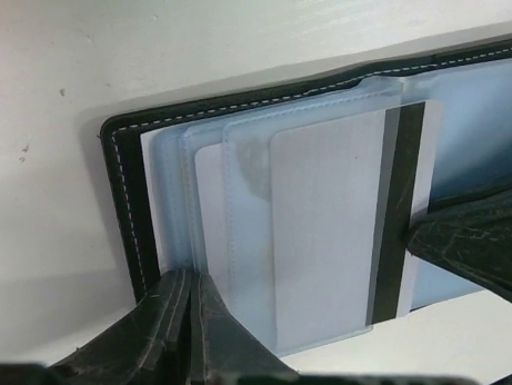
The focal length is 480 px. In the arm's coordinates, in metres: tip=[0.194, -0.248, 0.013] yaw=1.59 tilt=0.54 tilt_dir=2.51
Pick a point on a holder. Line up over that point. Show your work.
Holder: at (119, 194)
Going straight down, the gripper lands at: (182, 268)
Offset right in the image ≈ -0.018 m
Offset up in the image ≈ 0.029 m
Image right, in the arm's axes = (cos(yaw), sin(yaw)) = (cos(1.59), sin(1.59)) = (-0.019, 1.000)
Image up, in the arm's axes = (-sin(yaw), cos(yaw)) = (-1.000, -0.019)
Move = offset right * image right + offset up * image up = -0.018 * (-0.019, 1.000) + 0.029 * (-1.000, -0.019) = (-0.029, -0.019) m
Goal = tip + move = (0.194, -0.248) + (-0.029, -0.019) = (0.165, -0.267) m
Distance to move = sqrt((-0.029)^2 + (-0.019)^2) = 0.035 m
Lined up before the move (within 0.02 m)? 0.035 >= 0.02, so no
